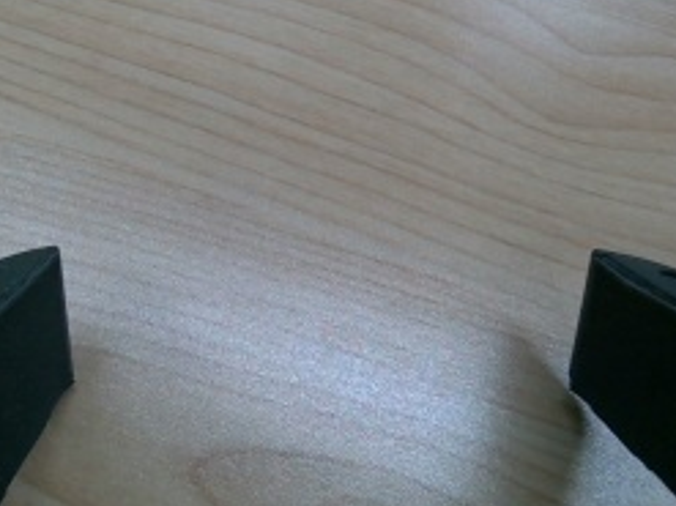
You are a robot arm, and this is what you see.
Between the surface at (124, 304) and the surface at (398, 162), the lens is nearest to the surface at (124, 304).
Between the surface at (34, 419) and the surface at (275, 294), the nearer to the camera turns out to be the surface at (34, 419).
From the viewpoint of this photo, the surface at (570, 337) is 0.115m away.
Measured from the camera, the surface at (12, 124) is 0.119m away.
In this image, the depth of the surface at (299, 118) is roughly 0.130m.
